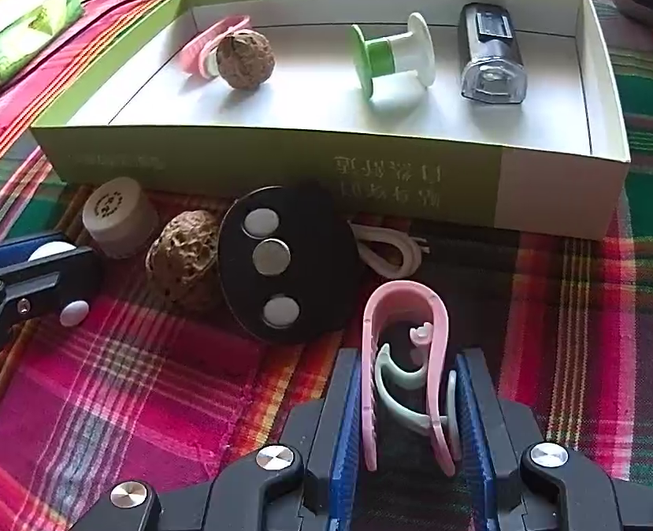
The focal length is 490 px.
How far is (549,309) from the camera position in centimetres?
13.1

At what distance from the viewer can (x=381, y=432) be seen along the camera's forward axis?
0.397ft

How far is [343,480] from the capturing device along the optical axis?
0.08 metres

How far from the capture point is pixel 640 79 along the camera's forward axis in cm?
18.8

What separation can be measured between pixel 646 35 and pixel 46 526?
1.176 feet

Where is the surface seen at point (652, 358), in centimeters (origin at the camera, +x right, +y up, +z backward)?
(9.2, -2.8, -11.4)

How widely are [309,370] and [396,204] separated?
0.06 meters

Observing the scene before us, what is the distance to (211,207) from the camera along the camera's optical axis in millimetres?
186

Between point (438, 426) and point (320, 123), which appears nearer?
point (438, 426)

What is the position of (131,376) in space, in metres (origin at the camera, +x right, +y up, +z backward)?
(-0.065, -0.036, -0.147)

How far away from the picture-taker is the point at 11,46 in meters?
0.33

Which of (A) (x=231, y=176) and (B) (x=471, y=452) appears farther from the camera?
(A) (x=231, y=176)

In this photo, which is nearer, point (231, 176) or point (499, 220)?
point (499, 220)

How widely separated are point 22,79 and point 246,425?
1.237 ft

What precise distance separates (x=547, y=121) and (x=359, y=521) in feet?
0.53

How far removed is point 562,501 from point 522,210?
0.10 metres

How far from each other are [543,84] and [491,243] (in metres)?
0.10

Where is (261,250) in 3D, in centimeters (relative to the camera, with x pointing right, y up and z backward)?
(-1.8, 0.4, -13.2)

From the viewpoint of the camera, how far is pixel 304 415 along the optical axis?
94 millimetres

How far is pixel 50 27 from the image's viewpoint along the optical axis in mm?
360

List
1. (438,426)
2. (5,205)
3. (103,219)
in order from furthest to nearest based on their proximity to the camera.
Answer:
(5,205), (103,219), (438,426)

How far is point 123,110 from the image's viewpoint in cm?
24.4

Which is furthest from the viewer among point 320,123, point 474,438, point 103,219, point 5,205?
point 5,205
